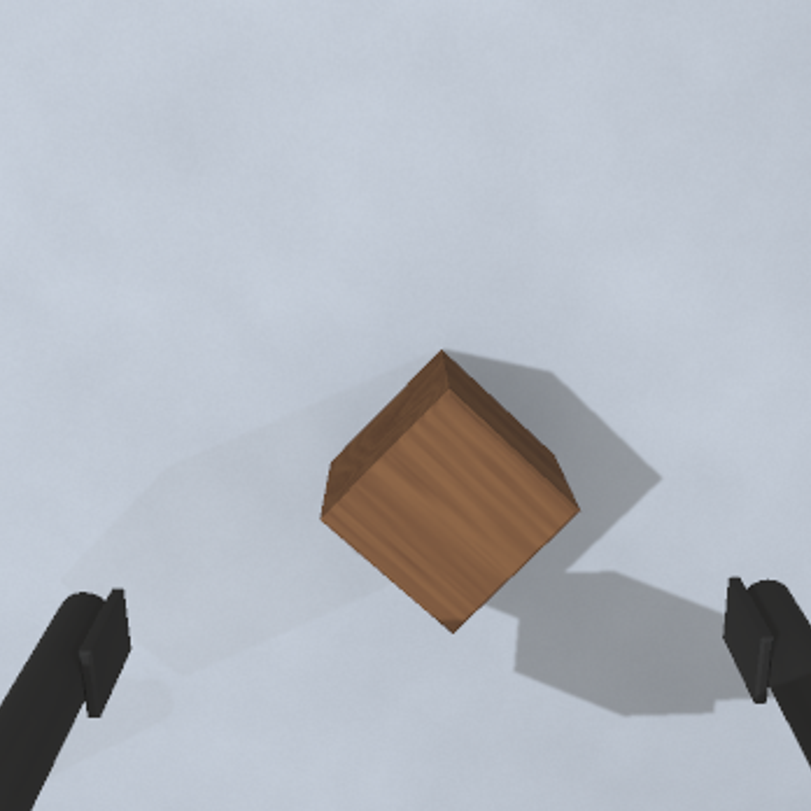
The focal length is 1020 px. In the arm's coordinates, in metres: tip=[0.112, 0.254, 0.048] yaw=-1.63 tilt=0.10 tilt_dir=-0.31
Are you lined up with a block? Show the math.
Block: at (446, 492)
Where the gripper would land: (424, 540)
Gap right in the image ≈ 0.004 m
Gap up in the image ≈ 0.009 m
Image right, in the arm's axes = (cos(yaw), sin(yaw)) = (cos(-1.63), sin(-1.63)) = (-0.059, -0.998)
Image up, in the arm's axes = (-sin(yaw), cos(yaw)) = (0.998, -0.059)
Move = gap right × image right + gap up × image up = 0.004 × (-0.059, -0.998) + 0.009 × (0.998, -0.059) = (0.009, -0.005) m
Goal = tip + move = (0.112, 0.254) + (0.009, -0.005) = (0.121, 0.249) m
Length of the move = √(0.009² + (-0.005)²) = 0.010 m
Lined up (within 0.02 m)? 0.010 < 0.02, so yes
